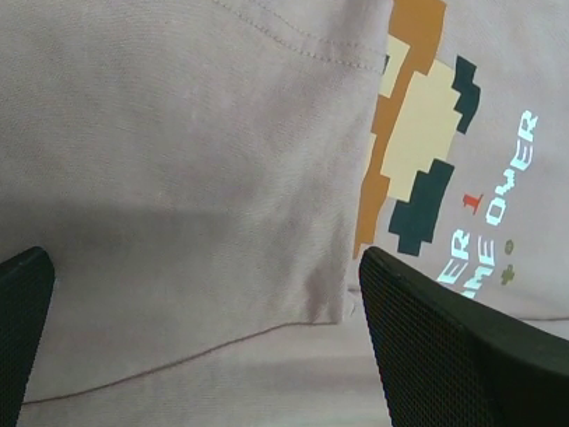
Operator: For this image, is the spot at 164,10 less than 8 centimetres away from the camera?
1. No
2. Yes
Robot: 1
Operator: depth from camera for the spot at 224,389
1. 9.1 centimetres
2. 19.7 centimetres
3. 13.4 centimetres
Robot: 2
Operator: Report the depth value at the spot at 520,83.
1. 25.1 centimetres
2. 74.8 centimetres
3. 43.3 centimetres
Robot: 1
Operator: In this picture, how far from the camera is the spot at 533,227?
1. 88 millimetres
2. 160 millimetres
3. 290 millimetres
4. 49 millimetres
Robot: 3
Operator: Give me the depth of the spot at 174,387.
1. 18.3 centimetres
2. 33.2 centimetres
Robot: 1
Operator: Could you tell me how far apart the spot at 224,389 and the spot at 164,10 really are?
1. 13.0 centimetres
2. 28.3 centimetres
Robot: 1
